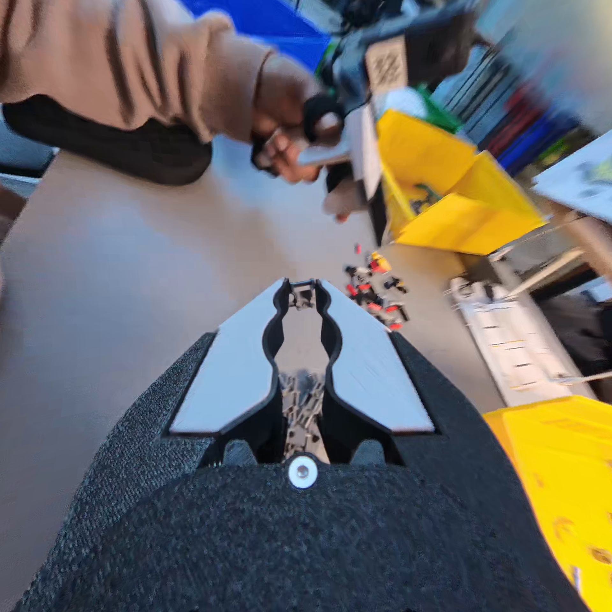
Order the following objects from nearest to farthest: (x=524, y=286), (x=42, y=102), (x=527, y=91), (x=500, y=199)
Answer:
(x=42, y=102) < (x=524, y=286) < (x=500, y=199) < (x=527, y=91)

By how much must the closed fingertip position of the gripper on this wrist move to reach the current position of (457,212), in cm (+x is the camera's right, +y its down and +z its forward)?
(22.0, -12.1, 21.9)

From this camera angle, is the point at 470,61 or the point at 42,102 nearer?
the point at 42,102

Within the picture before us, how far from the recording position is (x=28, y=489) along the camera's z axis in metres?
0.136

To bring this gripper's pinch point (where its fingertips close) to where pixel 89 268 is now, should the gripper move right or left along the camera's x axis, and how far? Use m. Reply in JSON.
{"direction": "left", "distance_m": 0.174}

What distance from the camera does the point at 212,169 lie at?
0.326 metres

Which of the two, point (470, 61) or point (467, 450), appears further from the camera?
point (470, 61)

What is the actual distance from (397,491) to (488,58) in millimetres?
6298

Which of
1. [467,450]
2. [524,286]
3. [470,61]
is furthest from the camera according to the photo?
[470,61]

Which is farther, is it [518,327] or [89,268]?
[518,327]

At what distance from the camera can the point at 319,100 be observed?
0.634ft

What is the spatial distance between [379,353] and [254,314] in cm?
5.0

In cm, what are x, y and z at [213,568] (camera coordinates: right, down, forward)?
(-1.4, 4.1, 4.0)

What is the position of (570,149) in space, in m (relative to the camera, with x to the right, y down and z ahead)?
(3.755, -2.219, 3.651)

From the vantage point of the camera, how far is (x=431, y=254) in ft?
1.480

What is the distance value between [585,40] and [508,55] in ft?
3.218

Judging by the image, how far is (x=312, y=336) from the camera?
261 millimetres

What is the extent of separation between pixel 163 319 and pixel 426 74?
30.8cm

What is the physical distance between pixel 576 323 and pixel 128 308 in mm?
3377

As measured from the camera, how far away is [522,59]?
12.223 feet

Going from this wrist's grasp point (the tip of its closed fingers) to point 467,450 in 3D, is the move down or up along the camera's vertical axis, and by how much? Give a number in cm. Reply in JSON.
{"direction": "down", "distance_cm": 4.8}

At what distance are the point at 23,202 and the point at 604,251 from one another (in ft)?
1.870

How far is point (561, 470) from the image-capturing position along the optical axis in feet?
0.994

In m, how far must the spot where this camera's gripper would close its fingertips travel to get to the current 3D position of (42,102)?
0.321

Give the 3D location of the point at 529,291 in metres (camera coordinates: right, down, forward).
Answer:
(1.875, -0.119, 2.157)

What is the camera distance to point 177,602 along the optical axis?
37mm

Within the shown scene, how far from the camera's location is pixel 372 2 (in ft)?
10.513
